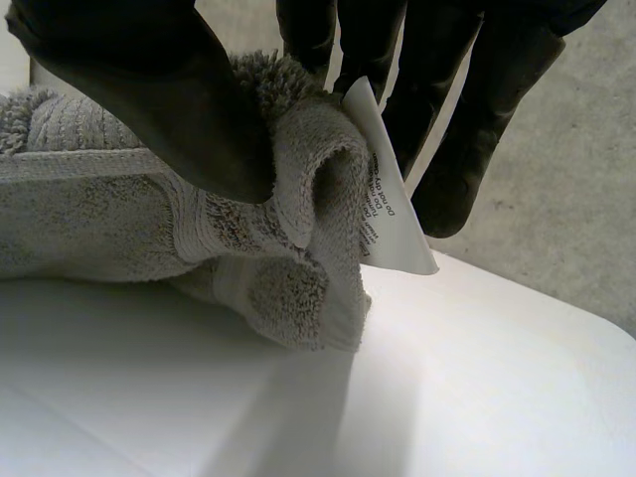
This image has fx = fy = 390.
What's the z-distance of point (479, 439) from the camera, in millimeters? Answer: 239 millimeters, roughly.
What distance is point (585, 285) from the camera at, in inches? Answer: Maybe 22.4 inches.
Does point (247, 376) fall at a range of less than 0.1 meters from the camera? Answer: no
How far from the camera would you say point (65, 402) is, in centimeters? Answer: Somewhere near 17.4 centimeters.
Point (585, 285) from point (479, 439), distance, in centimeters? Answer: Roughly 44.6 centimeters in a straight line.
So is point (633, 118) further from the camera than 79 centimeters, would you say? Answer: no
